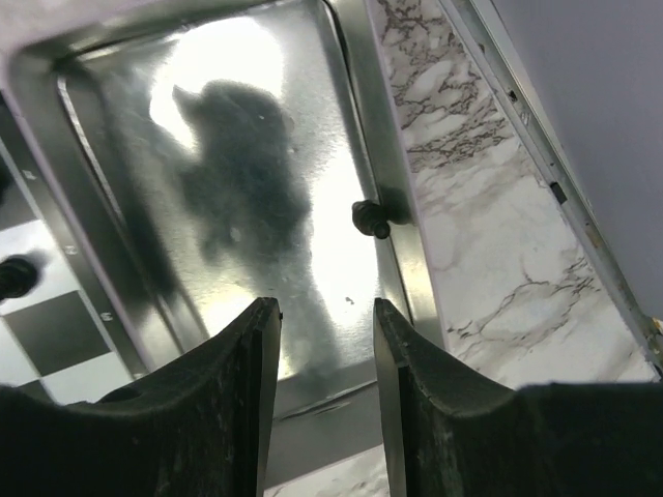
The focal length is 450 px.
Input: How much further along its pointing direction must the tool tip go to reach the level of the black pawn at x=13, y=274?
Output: ~0.02 m.
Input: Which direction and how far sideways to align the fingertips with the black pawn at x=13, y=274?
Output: Left: 0.12 m.
